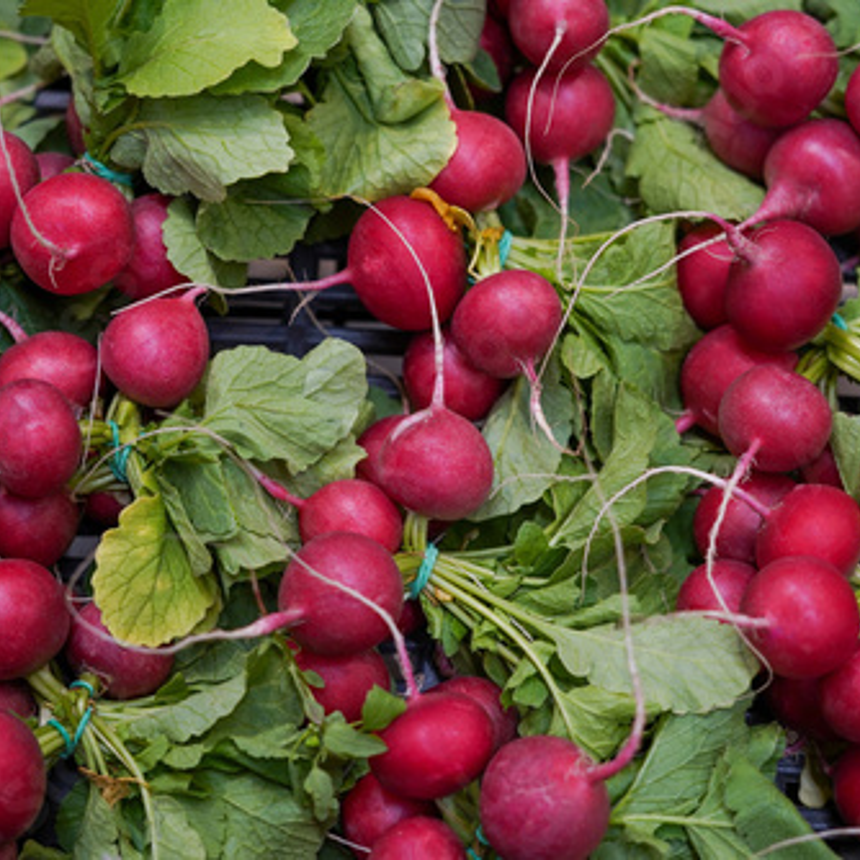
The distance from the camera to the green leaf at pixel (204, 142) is 0.423 m.
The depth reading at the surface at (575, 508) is 0.430 m.
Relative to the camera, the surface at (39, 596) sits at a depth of 0.404 m.
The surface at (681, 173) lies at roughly 0.470 m from the camera.
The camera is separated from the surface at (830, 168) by 0.456 m.
